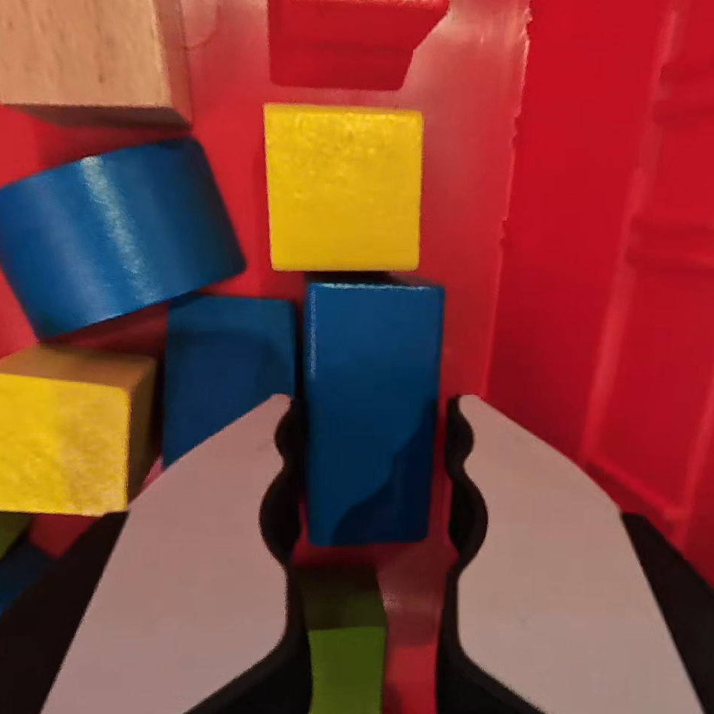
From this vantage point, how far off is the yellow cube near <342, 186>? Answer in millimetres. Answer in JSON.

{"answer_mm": 124}

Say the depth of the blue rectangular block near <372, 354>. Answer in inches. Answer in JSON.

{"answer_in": 5}

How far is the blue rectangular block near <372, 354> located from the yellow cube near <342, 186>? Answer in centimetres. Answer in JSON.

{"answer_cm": 3}

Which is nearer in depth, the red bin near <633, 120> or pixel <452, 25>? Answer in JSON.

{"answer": "red bin near <633, 120>"}

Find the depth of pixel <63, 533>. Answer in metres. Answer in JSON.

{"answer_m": 0.16}

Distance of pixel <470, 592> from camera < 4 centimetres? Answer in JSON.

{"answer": false}

